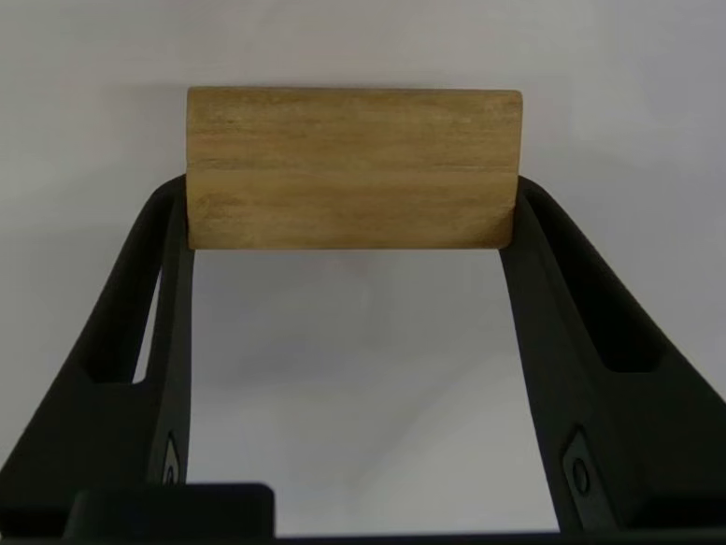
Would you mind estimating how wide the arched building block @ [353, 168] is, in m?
0.030 metres

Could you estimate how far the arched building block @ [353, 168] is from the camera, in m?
0.113 metres

